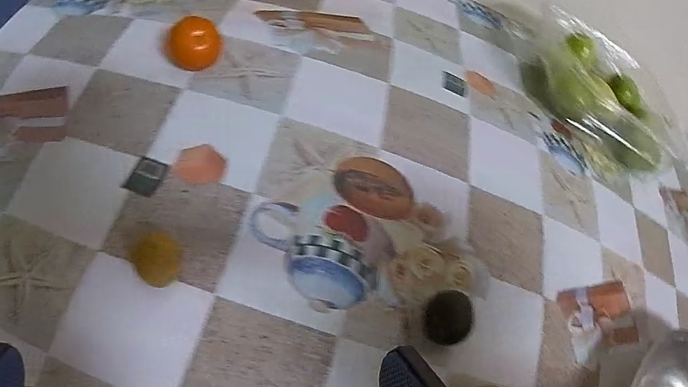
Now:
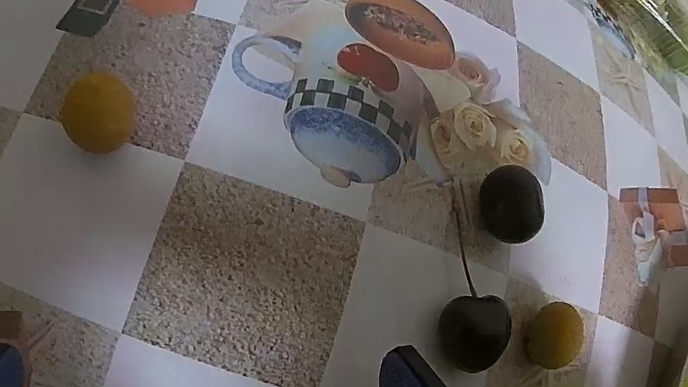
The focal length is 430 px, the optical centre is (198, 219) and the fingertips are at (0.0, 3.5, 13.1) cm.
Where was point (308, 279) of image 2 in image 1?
[297, 375]
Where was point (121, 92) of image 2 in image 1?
[170, 242]
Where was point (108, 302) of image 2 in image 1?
out of view
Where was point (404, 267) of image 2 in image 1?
[366, 366]
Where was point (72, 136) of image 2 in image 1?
[137, 273]
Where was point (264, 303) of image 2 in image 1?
out of view
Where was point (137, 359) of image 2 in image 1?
out of view
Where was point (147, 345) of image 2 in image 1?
out of view
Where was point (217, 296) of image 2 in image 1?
[236, 386]
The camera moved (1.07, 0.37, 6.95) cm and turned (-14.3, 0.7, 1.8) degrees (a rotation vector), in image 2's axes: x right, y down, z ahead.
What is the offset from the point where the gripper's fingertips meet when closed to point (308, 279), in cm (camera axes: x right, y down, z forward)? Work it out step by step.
In image 1: (297, 375)
Lens distortion: too large to triangulate
Depth ≈ 13.6 cm
Right of the camera = (x − centre x) × depth / focal length = (308 − 198) × 13.6 / 430 = 3.5 cm
Down from the camera = (y − centre y) × depth / focal length = (279 − 219) × 13.6 / 430 = 1.9 cm
From the fingertips = (right, down, depth) − fingertips = (3.5, 1.9, 13.6) − (0.0, 3.5, 13.1) = (3.5, -1.6, 0.5) cm
Between the fingers? maybe
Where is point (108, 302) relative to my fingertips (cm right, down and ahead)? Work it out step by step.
In image 1: out of view, so can't triangulate
Depth ≈ 13.5 cm
Right of the camera = (x − centre x) × depth / focal length = (108 − 198) × 13.5 / 430 = -2.8 cm
Down from the camera = (y − centre y) × depth / focal length = (302 − 219) × 13.5 / 430 = 2.6 cm
From the fingertips = (right, down, depth) − fingertips = (-2.8, 2.6, 13.5) − (0.0, 3.5, 13.1) = (-2.8, -0.9, 0.4) cm
Between the fingers? maybe
